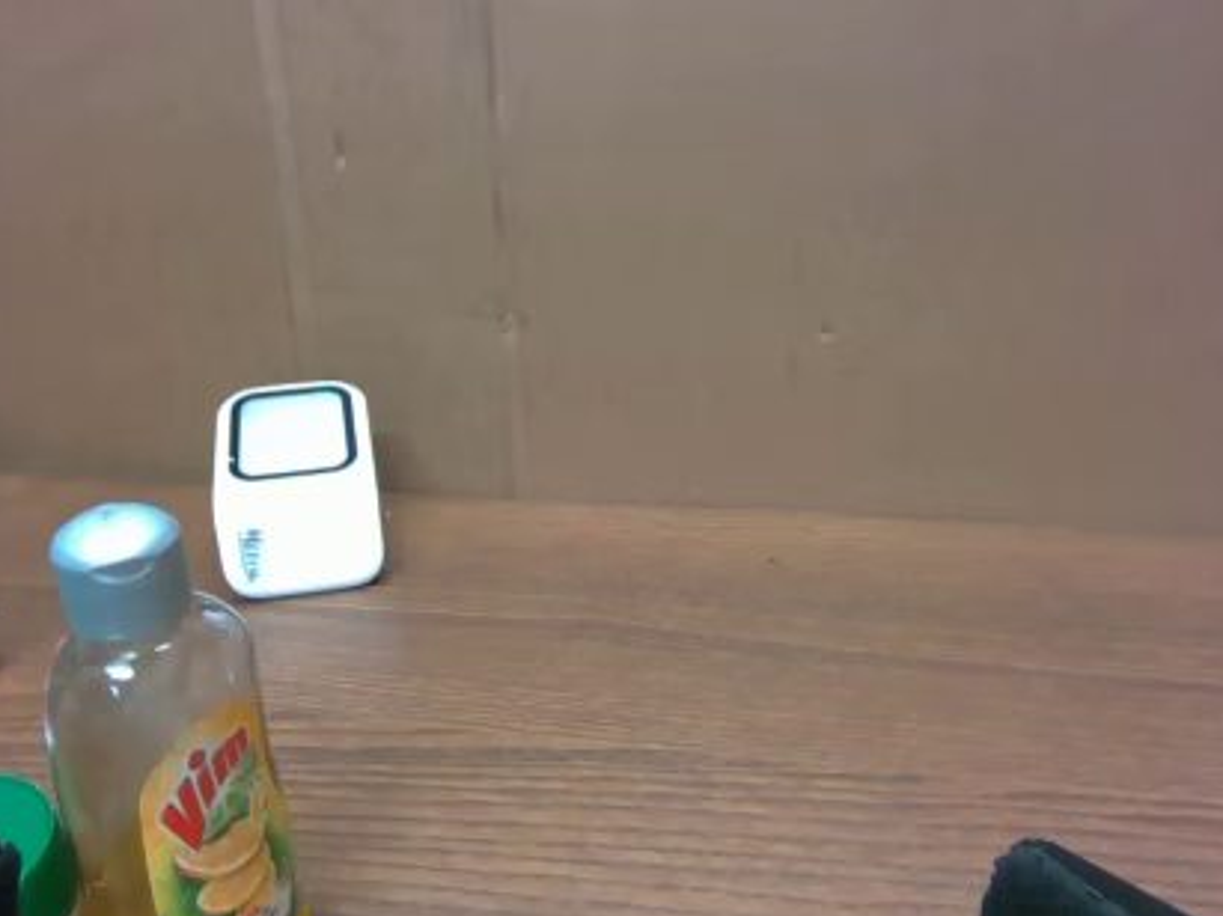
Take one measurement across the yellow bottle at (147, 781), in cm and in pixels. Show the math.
True size ≈ 5.5 cm
Edges: (61, 800), (270, 756)
Size in the image = √((270 - 61)² + (800 - 756)²) = 214 px
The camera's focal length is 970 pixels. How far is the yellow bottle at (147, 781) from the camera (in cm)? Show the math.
Distance = focal length · true size / size in the image = 970 · 5.5 / 214 = 24.9 cm
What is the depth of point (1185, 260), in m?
0.496
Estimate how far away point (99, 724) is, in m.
0.244
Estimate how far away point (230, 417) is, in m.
0.573
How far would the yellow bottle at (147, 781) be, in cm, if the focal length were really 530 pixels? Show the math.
Distance = focal length · true size / size in the image = 530 · 5.5 / 214 = 13.6 cm
